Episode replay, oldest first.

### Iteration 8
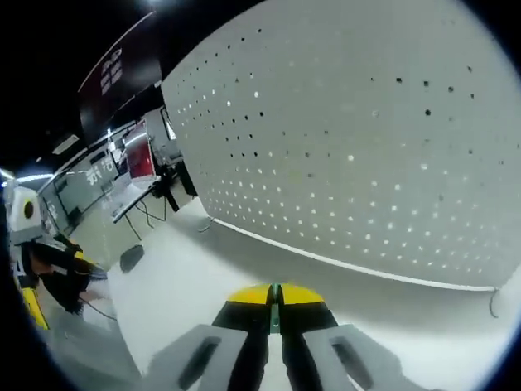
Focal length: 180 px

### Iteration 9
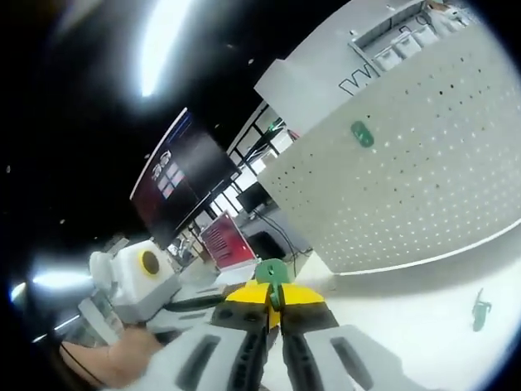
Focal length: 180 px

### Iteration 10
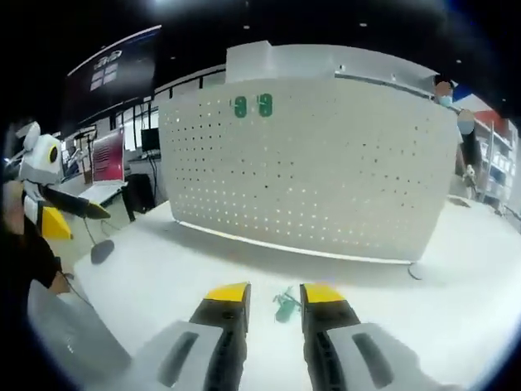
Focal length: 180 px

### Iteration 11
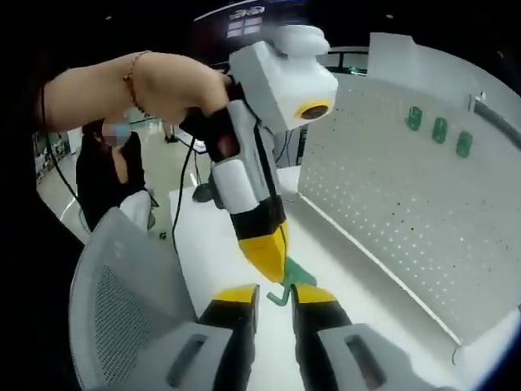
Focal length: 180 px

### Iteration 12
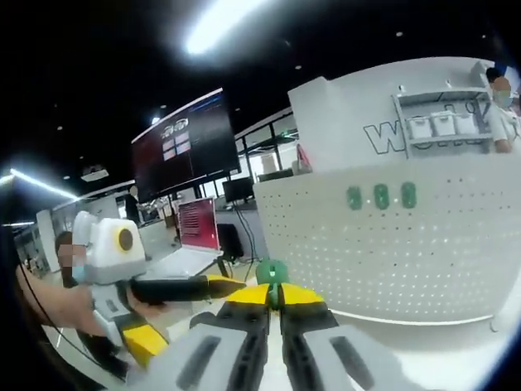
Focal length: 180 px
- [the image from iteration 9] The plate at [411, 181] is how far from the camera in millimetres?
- 205 millimetres
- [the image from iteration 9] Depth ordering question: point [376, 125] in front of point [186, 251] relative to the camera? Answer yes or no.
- Yes
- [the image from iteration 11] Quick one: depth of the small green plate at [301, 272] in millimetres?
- 127 millimetres
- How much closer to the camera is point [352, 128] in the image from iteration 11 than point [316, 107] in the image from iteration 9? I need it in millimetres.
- 2052 millimetres
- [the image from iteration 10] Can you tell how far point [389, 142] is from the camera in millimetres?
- 237 millimetres
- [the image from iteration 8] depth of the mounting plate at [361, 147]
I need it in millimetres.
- 146 millimetres
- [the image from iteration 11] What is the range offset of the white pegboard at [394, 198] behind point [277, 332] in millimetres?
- 56 millimetres
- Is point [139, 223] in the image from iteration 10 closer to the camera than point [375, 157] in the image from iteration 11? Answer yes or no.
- No
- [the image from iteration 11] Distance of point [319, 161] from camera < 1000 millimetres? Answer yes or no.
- Yes
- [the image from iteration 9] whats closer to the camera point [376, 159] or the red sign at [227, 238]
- Point [376, 159]
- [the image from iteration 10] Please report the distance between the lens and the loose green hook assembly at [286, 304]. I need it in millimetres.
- 251 millimetres
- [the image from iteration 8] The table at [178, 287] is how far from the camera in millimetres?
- 286 millimetres
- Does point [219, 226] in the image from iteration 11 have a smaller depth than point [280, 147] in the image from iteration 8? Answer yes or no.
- No
